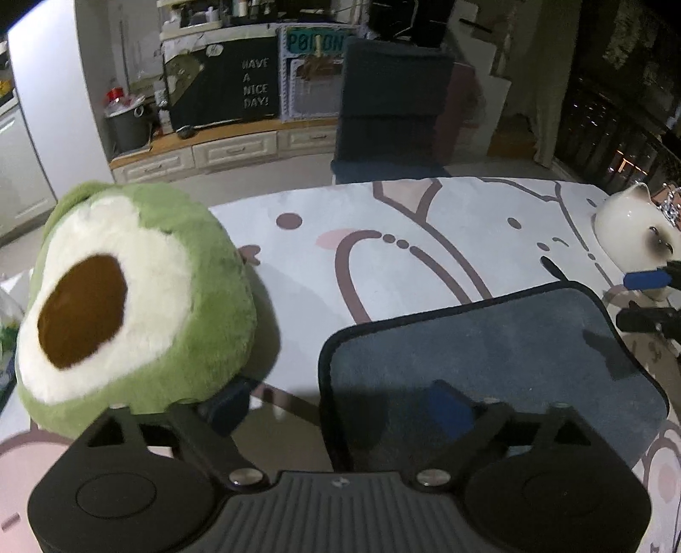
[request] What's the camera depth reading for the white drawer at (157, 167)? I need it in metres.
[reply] Approx. 1.479 m
